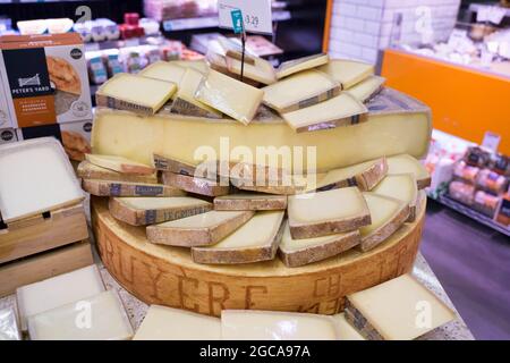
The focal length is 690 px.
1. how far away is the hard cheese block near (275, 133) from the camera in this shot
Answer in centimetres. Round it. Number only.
109
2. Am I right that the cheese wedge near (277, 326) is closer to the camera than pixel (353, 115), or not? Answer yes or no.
Yes
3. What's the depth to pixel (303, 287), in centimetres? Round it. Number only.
96
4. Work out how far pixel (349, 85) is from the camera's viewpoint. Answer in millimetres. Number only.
1201
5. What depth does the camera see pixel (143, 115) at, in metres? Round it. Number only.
1.06
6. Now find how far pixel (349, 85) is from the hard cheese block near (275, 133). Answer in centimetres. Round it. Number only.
20
